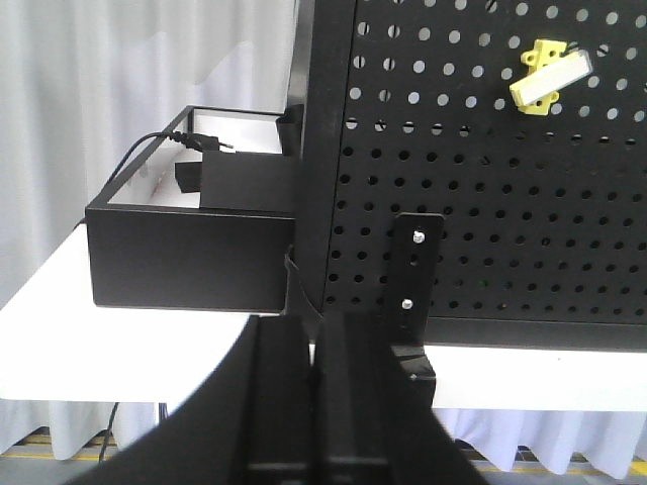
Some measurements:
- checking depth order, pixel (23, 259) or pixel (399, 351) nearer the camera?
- When pixel (23, 259) and pixel (399, 351) are compared by distance to the camera, the closer is pixel (399, 351).
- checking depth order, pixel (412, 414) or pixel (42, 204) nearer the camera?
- When pixel (412, 414) and pixel (42, 204) are compared by distance to the camera, the closer is pixel (412, 414).
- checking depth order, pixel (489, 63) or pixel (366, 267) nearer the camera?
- When pixel (489, 63) and pixel (366, 267) are compared by distance to the camera, the closer is pixel (489, 63).
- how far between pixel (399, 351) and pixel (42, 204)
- Between pixel (399, 351) and pixel (42, 204), the distance is 91.5 cm.
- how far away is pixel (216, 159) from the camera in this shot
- The camera depth at pixel (216, 159) is 33.4 cm.
